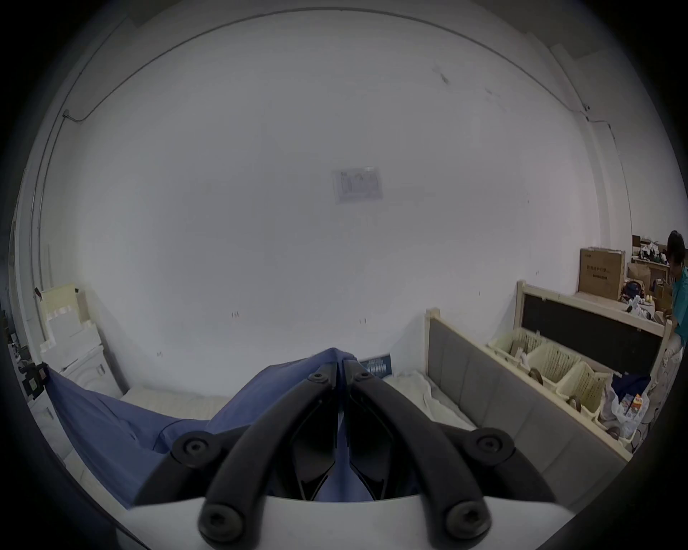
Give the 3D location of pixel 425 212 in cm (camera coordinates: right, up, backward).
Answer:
(40.3, 31.2, -92.8)

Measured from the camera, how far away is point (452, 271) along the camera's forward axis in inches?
38.94

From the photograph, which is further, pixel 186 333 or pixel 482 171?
pixel 482 171

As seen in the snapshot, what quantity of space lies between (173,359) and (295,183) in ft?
3.948

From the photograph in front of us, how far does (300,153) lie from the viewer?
32.19 inches

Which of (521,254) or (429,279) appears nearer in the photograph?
(429,279)

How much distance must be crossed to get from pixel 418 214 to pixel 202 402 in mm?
1534

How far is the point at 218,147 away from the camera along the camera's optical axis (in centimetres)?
74.9

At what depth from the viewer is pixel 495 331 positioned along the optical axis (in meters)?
1.107

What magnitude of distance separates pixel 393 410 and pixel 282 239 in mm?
880

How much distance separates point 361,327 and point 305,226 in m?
0.540

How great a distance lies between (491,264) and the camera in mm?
1027

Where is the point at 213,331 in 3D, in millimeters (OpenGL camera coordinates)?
(-665, -283, -869)

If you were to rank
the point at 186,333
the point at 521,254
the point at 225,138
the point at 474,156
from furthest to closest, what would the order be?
the point at 521,254
the point at 474,156
the point at 186,333
the point at 225,138

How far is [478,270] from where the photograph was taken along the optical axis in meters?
1.016

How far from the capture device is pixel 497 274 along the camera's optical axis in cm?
104.5

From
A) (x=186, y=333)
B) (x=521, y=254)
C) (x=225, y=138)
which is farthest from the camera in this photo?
(x=521, y=254)

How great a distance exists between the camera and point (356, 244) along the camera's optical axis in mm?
911

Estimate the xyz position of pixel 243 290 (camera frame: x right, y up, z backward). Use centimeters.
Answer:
(-46.6, -6.8, -87.0)

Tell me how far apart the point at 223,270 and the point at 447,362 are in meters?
1.076

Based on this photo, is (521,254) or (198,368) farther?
(521,254)

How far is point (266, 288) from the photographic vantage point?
884 mm

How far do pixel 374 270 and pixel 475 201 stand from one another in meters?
0.723
